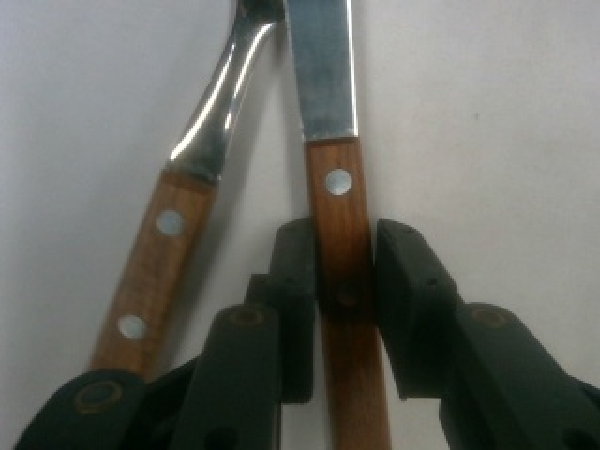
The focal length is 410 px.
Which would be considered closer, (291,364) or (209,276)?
(291,364)

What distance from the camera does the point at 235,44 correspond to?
0.327 ft

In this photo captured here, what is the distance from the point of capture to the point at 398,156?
10.8 centimetres

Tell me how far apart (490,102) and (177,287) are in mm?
95

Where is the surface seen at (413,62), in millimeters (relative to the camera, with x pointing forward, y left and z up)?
(104, -29, 42)

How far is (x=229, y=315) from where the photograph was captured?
6.6 cm

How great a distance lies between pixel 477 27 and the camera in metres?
0.104

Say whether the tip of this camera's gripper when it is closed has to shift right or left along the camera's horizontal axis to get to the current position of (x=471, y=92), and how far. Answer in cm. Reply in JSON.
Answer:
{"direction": "right", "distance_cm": 3.4}

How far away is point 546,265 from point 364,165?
6.1 cm

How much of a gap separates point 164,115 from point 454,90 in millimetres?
75

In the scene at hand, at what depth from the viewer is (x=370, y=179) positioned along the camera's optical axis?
0.108m

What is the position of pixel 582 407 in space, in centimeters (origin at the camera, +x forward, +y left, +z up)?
(4.7, -3.3, -2.2)

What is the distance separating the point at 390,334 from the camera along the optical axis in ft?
0.257

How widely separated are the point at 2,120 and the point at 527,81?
0.134 meters

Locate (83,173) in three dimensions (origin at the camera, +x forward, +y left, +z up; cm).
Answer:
(10.3, 5.4, 1.3)

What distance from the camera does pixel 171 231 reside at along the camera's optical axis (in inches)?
3.91

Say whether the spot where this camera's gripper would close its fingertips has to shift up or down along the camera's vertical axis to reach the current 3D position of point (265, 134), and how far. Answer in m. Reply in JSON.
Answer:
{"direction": "up", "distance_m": 0.030}

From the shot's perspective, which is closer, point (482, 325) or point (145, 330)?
point (482, 325)

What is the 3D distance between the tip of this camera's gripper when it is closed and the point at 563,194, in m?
0.065

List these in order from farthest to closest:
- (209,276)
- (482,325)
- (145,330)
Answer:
(209,276), (145,330), (482,325)

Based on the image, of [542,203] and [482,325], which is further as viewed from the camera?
[542,203]

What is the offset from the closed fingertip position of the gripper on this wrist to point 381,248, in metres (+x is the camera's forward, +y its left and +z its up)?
(-0.026, -0.006, 0.002)

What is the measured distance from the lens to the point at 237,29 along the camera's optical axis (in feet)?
0.324

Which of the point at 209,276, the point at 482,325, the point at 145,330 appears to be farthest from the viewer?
the point at 209,276

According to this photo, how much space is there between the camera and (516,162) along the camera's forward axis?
11.0 cm

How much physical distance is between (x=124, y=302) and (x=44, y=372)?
0.036m

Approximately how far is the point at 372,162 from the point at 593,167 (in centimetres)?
6.3
